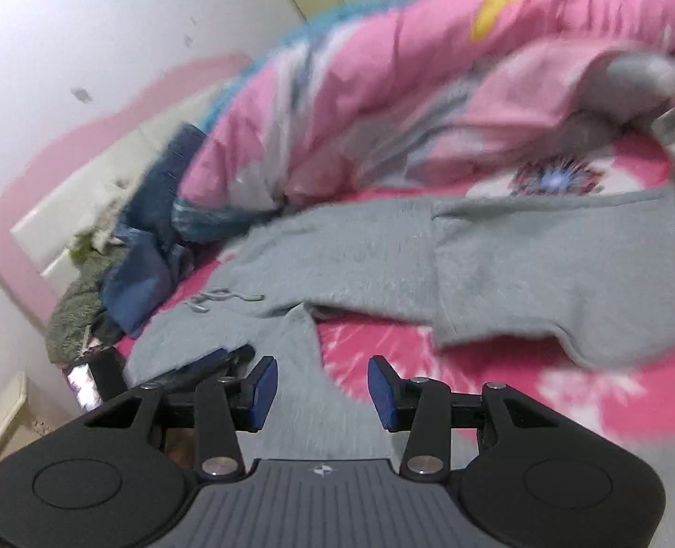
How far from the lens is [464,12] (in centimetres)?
37.6

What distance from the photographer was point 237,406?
0.086 meters

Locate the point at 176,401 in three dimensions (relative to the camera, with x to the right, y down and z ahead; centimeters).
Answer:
(-4.2, 3.4, 8.1)

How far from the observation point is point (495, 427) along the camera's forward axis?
0.067 metres

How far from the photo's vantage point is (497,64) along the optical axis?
0.388 metres

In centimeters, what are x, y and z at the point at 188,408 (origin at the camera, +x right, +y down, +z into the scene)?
(-3.8, 3.5, 8.0)

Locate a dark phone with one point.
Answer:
(84, 381)

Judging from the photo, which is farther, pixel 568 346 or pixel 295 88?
pixel 295 88

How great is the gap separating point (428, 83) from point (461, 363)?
0.381m

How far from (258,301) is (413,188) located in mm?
293

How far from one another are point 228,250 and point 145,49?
1.180 meters

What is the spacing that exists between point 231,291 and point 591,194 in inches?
21.50

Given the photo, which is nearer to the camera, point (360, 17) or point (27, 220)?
point (360, 17)

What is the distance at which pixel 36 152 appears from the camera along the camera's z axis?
829 mm

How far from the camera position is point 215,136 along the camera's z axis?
565 mm

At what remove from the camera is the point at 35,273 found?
0.820 m

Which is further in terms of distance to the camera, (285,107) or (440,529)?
(285,107)

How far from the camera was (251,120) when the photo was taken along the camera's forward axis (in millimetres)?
528

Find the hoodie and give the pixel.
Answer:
(537, 278)
